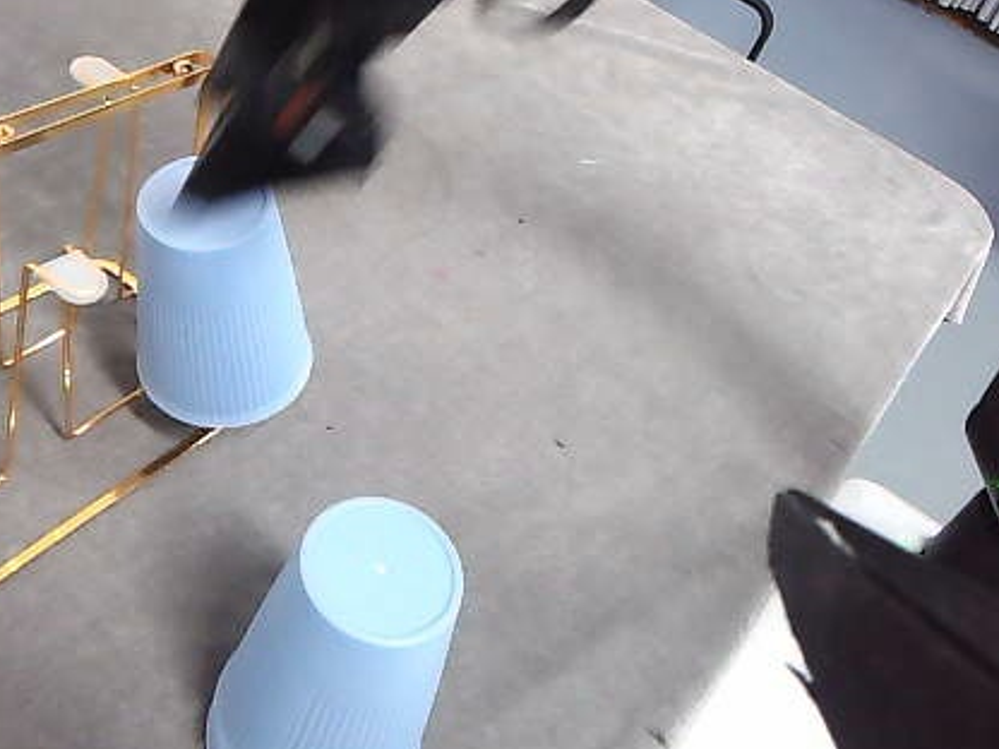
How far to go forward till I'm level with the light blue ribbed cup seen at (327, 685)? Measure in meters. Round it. Close to 0.19 m.
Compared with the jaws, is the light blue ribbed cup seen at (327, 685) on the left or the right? From what I can see, left.
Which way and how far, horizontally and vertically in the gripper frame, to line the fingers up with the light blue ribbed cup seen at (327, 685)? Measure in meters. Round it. Go 0.01 m to the left and 0.19 m down.
